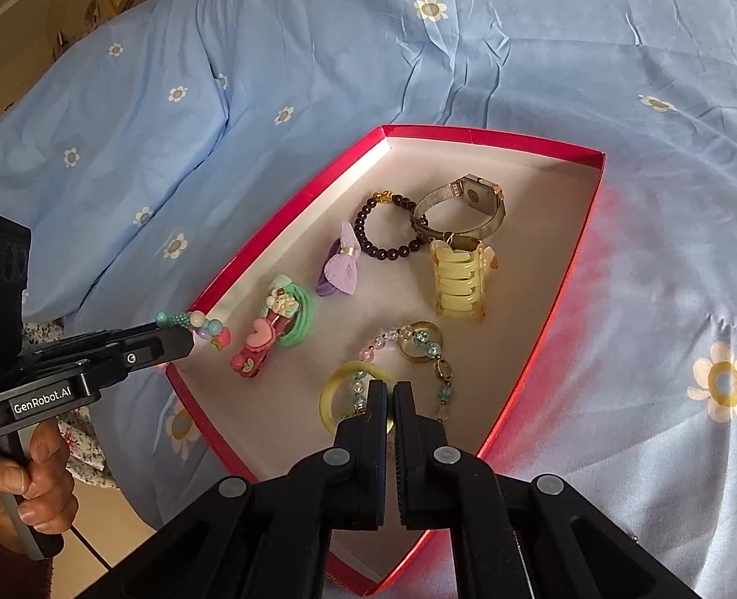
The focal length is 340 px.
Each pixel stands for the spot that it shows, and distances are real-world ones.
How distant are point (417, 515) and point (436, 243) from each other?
5.05 inches

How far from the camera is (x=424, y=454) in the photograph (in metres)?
0.080

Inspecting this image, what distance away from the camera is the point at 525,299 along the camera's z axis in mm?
162

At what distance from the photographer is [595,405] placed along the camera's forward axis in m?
0.115

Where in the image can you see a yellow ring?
(342, 393)

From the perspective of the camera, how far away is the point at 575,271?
16.2 centimetres

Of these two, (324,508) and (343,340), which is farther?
(343,340)

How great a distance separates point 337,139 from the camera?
40.7cm

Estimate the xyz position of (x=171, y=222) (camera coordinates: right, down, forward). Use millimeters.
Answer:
(-340, -132, 495)

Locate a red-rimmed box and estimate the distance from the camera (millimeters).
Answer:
[513,306], 162 millimeters

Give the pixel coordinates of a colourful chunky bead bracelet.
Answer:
[203,326]

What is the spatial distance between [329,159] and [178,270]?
0.753ft

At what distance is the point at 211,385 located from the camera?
0.205m

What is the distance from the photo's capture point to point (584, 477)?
9.8 cm

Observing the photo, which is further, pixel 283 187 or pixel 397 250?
pixel 283 187

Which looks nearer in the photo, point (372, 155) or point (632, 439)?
point (632, 439)

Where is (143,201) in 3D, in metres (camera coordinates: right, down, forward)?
(-0.467, -0.202, 0.558)

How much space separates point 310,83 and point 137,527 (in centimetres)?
65.6

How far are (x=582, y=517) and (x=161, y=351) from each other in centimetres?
19.3

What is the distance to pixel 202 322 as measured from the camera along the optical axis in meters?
0.179
